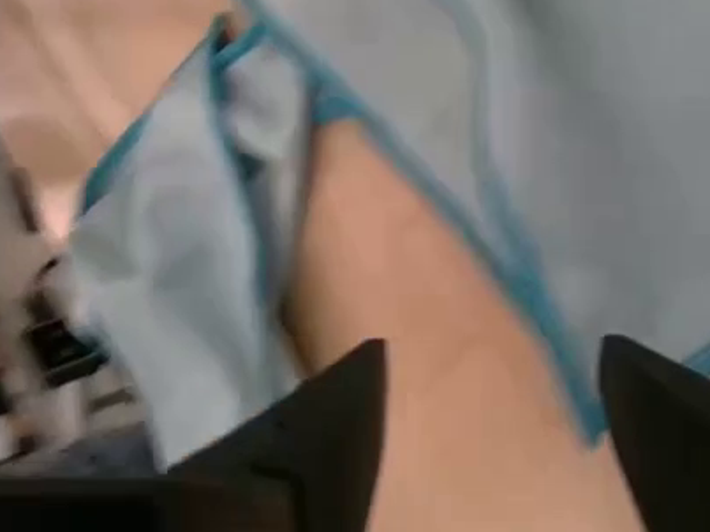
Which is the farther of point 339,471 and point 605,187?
point 605,187

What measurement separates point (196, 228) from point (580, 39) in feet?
0.60

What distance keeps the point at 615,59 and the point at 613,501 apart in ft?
0.41

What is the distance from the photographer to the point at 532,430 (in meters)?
0.18

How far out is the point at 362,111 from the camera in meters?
0.20

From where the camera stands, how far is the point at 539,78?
0.472 ft

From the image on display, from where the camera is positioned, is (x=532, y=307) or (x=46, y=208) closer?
(x=532, y=307)

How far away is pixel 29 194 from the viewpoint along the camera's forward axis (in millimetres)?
540

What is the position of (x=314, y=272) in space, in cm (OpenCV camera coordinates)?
(-1.6, 0.3, 24.7)

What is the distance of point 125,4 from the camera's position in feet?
1.01

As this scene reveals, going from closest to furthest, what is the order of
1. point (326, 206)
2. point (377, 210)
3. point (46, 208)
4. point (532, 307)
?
point (532, 307) → point (377, 210) → point (326, 206) → point (46, 208)

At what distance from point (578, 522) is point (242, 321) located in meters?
0.16

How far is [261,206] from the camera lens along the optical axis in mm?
244

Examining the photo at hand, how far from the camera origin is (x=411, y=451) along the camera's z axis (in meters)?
0.23

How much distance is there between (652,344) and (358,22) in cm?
13.4

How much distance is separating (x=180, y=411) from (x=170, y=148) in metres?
0.12

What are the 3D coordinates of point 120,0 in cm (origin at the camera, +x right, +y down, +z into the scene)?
(-11.9, -13.6, 30.9)

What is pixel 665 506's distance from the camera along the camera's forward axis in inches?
2.99

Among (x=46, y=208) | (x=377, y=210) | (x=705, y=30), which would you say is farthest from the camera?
(x=46, y=208)

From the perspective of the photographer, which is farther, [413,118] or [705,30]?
[413,118]

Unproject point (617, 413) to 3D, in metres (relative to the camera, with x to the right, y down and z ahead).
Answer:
(0.044, 0.025, 0.091)

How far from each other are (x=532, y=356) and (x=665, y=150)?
0.244ft

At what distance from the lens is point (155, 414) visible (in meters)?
0.29
